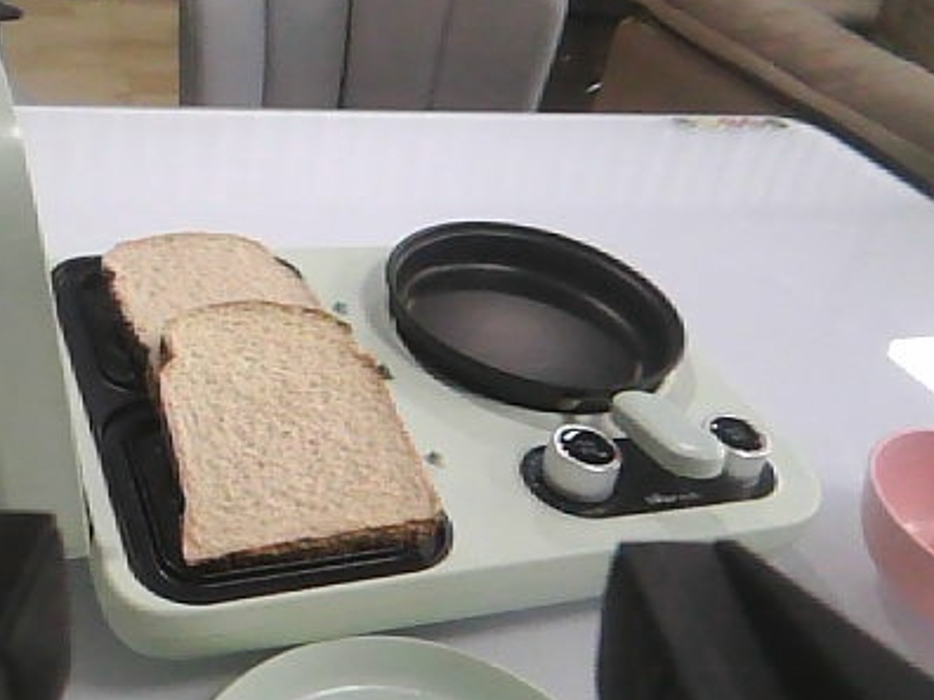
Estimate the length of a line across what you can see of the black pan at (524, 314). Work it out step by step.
Actual size ≈ 15.8 cm
Edge pixels: (388, 277), (678, 360)
Apparent size = √((678 - 388)² + (360 - 277)²) = 302 px
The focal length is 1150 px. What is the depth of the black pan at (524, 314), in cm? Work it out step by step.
Distance from the camera = focal length · actual size / apparent size = 1150 · 15.8 / 302 = 60.2 cm
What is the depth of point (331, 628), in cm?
46.7
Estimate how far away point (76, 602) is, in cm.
49.6
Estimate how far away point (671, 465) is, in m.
0.50
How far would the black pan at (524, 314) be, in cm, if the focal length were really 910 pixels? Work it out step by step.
Distance from the camera = focal length · actual size / apparent size = 910 · 15.8 / 302 = 47.6 cm
